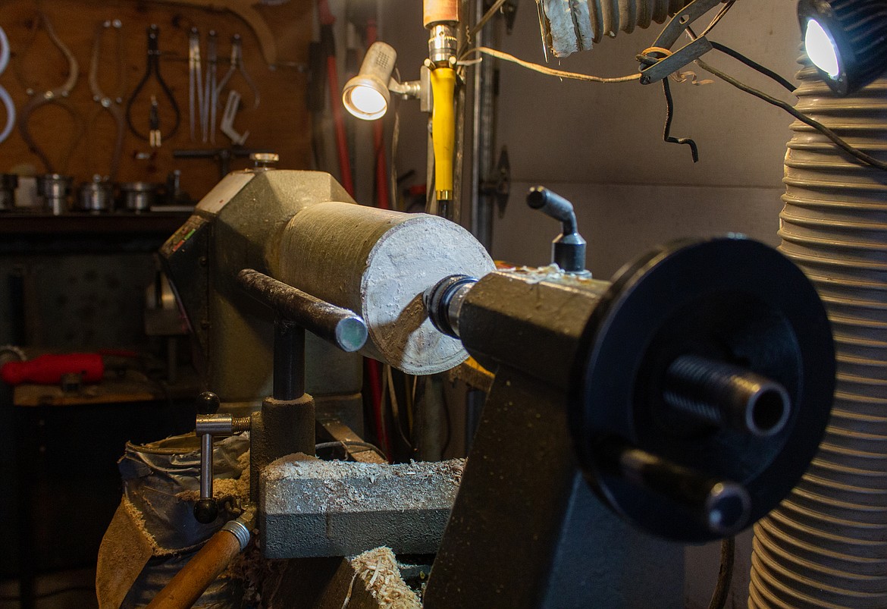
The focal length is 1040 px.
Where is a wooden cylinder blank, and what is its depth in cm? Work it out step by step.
Position in the image: (383, 275)
Edges: (293, 218), (467, 353)
Size in pixels = √((467 - 293)² + (353 - 218)²) = 220 px
Real size ≈ 19.1 cm
Depth = focal length · real size / size in pixels = 1040 · 19.1 / 220 = 90.3 cm
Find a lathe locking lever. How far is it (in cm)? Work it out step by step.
Position in the image: (207, 436)
Edges: (203, 523), (217, 397)
Size in pixels = √((217 - 203)² + (523 - 397)²) = 127 px
Real size ≈ 12.1 cm
Depth = focal length · real size / size in pixels = 1040 · 12.1 / 127 = 99.1 cm
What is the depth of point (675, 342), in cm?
69.8
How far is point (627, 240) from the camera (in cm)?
139.4
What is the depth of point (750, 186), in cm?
119.0
